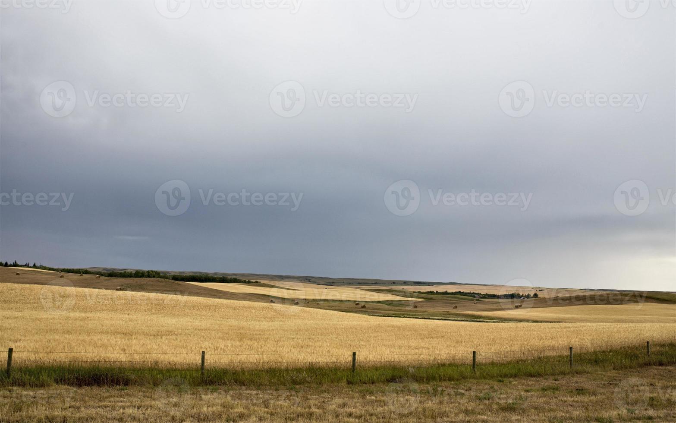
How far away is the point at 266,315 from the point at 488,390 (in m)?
33.7

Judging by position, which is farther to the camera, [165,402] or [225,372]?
[225,372]

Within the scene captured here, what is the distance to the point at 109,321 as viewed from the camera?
3406 centimetres

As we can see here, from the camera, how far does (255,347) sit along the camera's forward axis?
85.6ft

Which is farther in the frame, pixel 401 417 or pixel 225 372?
pixel 225 372

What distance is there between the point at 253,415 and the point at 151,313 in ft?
112

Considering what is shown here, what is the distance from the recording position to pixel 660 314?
72250 millimetres

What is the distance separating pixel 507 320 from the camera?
6544 centimetres

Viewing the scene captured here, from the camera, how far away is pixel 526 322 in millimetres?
57062

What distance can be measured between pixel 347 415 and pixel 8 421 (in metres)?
8.14

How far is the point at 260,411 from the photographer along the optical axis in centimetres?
1314

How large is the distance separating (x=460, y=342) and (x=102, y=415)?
947 inches

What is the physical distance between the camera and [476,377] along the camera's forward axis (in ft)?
65.7

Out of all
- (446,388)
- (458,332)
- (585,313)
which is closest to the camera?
(446,388)

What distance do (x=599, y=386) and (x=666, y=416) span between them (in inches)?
209

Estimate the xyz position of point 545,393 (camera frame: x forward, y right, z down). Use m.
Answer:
(16.59, 7.19, 6.30)

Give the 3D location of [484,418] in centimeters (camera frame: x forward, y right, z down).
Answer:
(1286, 392, 553)

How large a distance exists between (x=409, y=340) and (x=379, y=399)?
56.9 feet

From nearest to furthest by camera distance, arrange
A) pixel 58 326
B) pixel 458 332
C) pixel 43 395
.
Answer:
pixel 43 395, pixel 58 326, pixel 458 332

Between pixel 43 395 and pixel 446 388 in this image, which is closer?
pixel 43 395

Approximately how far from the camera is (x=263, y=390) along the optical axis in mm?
16453

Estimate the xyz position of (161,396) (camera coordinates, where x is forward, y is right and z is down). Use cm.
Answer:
(1459, -537, 564)

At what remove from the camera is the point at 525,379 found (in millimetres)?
20031
